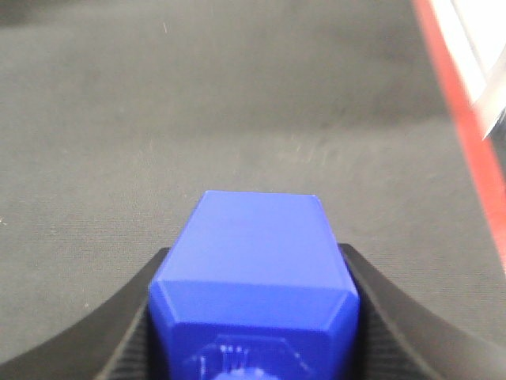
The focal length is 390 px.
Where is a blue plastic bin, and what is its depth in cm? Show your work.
Location: (254, 270)
Edge pixels: (150, 285), (355, 285)
Apparent span = 355 - 150 = 205 px
True span ≈ 4.7 cm
Distance from the camera = focal length · true span / apparent span = 390 · 4.7 / 205 = 8.9 cm
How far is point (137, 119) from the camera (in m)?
0.604
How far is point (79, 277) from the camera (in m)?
0.458
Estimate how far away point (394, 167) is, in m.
0.519
